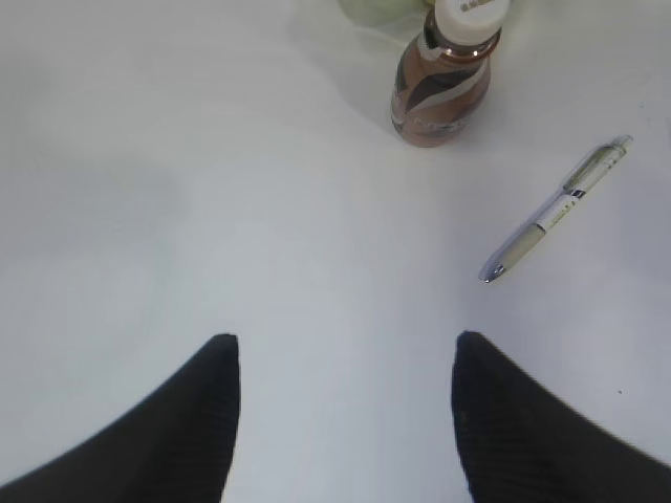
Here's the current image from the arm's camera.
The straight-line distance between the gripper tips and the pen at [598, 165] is thirteen inches.
